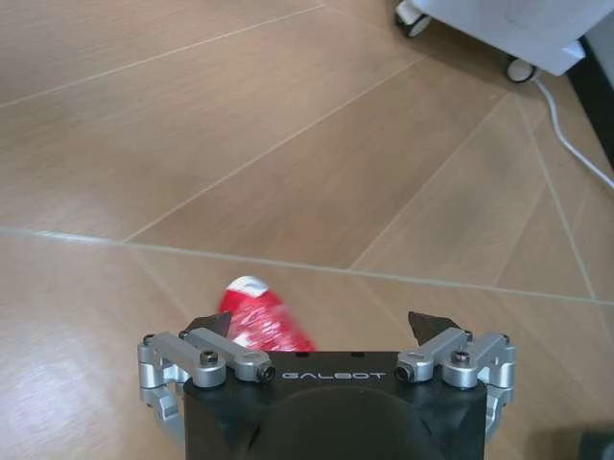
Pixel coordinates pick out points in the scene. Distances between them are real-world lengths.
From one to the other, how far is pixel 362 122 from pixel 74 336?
1.398 ft

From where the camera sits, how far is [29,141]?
1.091 ft

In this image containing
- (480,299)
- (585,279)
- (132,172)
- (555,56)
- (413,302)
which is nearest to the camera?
(132,172)

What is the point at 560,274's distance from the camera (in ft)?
1.834

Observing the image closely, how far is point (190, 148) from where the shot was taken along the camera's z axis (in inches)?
15.66

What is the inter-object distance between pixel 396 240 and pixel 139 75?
0.348 m

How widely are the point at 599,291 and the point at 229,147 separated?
598mm

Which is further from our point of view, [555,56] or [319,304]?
[555,56]

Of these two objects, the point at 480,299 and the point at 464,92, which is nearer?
the point at 480,299

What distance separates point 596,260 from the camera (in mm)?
621

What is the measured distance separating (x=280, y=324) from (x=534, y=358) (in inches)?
14.00

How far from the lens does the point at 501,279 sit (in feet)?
1.634

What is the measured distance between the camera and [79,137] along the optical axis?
0.353 meters

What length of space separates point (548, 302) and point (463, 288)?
0.155 m

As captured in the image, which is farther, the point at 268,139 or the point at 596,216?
the point at 596,216

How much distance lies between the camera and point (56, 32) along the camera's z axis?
0.395 m

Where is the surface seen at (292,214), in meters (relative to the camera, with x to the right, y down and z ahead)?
(-0.011, -0.020, 0.411)

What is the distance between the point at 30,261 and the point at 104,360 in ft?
0.319

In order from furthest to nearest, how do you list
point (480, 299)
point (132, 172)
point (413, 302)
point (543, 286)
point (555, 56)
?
point (555, 56) > point (543, 286) > point (480, 299) > point (413, 302) > point (132, 172)

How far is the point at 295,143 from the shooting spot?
1.510 feet

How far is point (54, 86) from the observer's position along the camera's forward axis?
36.6 centimetres

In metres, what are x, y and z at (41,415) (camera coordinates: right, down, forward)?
(-0.175, 0.123, 0.251)

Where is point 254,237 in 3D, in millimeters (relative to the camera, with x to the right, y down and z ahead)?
(-48, 5, 380)
